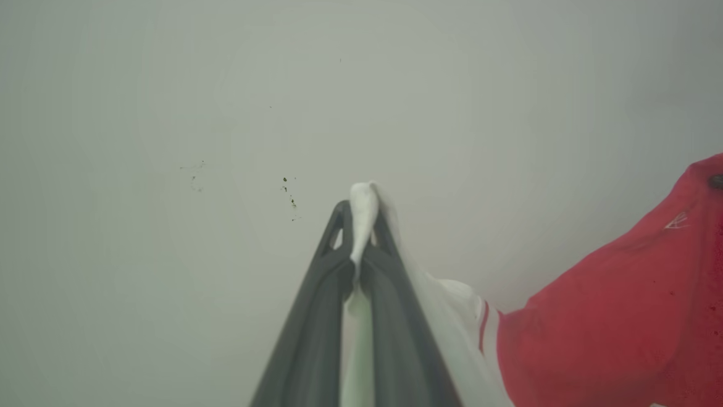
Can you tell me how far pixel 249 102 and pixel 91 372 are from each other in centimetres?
33.2

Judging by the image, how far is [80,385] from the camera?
0.294 metres

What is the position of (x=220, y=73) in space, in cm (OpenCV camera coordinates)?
(-17.8, -16.4, 37.1)

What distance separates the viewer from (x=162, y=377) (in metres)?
0.311

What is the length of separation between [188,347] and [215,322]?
3.5cm

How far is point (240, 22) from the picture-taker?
0.371 m

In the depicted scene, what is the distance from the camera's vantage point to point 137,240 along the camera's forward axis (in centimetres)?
33.0

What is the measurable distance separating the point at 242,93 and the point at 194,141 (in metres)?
0.085

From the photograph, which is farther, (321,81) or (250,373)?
(321,81)

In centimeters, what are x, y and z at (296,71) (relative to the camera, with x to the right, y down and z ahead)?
(-8.6, -17.3, 38.7)

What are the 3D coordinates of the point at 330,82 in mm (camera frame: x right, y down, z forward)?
(-42, -163, 397)

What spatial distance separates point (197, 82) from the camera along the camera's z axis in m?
0.367

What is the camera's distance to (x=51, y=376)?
0.288 m

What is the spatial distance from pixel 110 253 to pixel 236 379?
186 mm

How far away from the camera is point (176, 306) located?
1.038 ft

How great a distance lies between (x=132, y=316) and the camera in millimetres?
307

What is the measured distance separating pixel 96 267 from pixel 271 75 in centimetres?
28.6

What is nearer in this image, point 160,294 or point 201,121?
point 160,294

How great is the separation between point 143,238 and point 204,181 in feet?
0.295

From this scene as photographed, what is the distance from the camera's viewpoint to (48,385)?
0.287 meters
